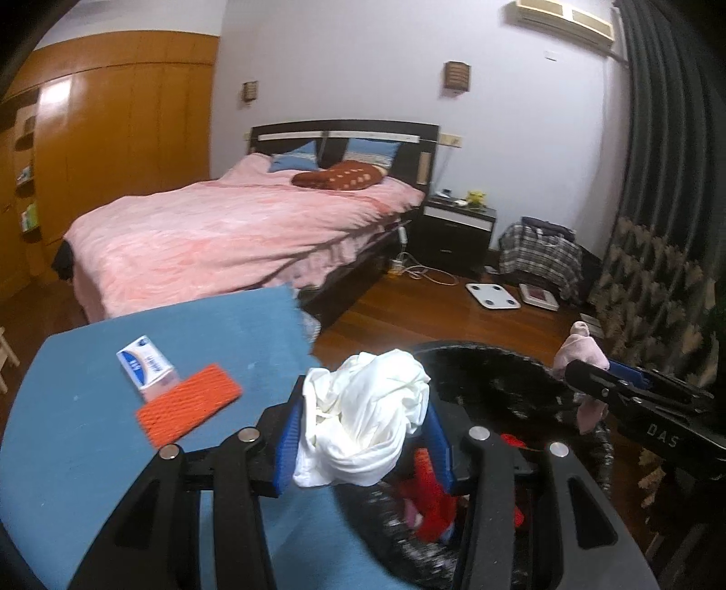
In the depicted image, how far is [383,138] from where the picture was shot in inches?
73.69

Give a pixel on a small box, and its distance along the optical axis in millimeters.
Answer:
(148, 369), 266 millimeters

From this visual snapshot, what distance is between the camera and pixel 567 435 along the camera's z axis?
26.4cm

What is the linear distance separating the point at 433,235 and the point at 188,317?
5.421 feet

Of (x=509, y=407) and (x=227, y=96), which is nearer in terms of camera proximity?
(x=509, y=407)

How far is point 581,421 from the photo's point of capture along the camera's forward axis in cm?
14.0

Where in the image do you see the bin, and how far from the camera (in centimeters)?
(490, 363), 38.2 centimeters

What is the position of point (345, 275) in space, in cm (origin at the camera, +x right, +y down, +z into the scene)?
(-7.6, -14.8, 120.3)

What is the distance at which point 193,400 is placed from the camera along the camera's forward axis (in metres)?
0.265

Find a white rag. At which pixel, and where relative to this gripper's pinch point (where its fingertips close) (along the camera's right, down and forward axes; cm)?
(363, 422), offset (0.0, 0.2, -4.7)

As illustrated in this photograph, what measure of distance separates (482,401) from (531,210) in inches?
74.64

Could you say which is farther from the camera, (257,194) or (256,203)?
(257,194)

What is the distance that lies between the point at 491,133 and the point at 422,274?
120.9cm

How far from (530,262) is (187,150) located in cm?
368.7

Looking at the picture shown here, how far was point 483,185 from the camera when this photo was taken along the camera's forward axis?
178.7 cm

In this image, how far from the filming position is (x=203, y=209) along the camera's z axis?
101.2 cm

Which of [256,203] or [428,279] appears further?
[428,279]

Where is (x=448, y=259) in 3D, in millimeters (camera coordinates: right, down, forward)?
(581, -337, 1815)

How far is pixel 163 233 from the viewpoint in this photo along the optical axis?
2.045ft

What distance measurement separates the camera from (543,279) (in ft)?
5.478

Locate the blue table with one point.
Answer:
(114, 454)
